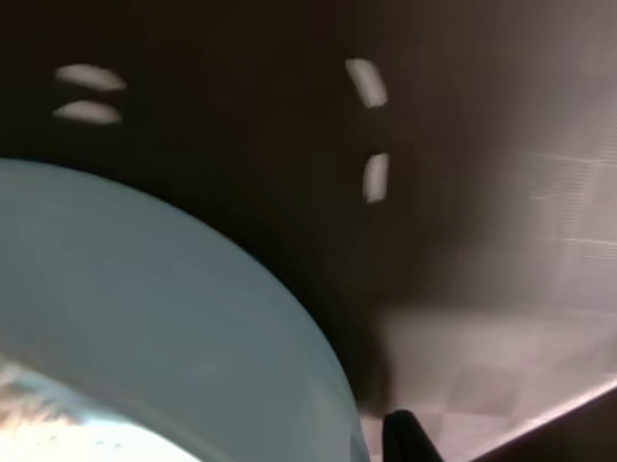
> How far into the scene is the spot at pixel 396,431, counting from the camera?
Roughly 80 mm from the viewpoint.
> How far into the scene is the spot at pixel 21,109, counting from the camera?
Roughly 79 mm from the viewpoint.
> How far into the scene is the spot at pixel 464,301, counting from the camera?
Roughly 86 mm from the viewpoint.
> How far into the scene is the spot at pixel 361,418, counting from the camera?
Roughly 100 mm from the viewpoint.
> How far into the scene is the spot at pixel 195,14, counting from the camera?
Roughly 71 mm from the viewpoint.
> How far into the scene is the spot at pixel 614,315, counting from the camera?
Roughly 85 mm from the viewpoint.
